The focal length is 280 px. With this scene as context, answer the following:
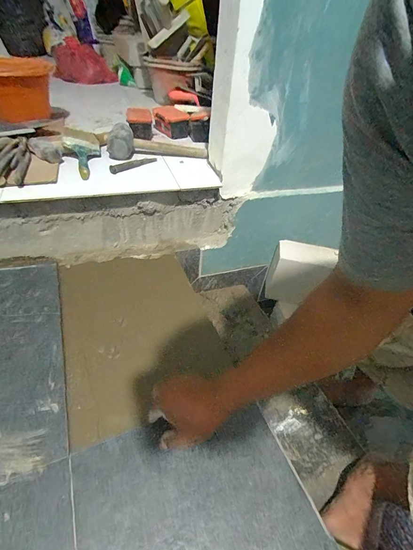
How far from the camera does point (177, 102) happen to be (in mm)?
1384

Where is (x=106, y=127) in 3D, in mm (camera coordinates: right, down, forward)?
(-409, -601, 1148)

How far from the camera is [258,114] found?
0.729 m

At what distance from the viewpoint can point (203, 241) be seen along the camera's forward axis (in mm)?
939

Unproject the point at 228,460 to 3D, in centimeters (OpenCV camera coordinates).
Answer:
(3.6, 30.3, 45.9)

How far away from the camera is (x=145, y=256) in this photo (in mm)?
868

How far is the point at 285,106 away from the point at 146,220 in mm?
480

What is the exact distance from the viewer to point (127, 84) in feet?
6.156

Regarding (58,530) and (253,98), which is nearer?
(58,530)

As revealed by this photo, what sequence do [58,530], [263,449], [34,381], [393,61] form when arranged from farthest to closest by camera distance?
[34,381]
[263,449]
[58,530]
[393,61]

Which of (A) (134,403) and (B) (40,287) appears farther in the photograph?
(B) (40,287)

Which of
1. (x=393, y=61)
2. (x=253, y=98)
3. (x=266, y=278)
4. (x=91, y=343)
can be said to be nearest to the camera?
(x=393, y=61)

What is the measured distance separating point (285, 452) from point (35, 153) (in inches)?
39.62

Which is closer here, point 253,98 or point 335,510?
point 335,510

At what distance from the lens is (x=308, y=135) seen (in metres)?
0.808

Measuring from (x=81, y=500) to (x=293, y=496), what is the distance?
0.316 meters

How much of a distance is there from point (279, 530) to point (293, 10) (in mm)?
957

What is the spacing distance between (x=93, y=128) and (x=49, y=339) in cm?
91.3

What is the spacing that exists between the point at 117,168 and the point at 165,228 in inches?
8.38

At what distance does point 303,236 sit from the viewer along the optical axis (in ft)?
3.399

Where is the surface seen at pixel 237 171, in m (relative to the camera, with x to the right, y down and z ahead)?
(0.088, -0.294, 0.803)

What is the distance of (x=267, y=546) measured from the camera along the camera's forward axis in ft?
1.273

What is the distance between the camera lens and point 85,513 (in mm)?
400
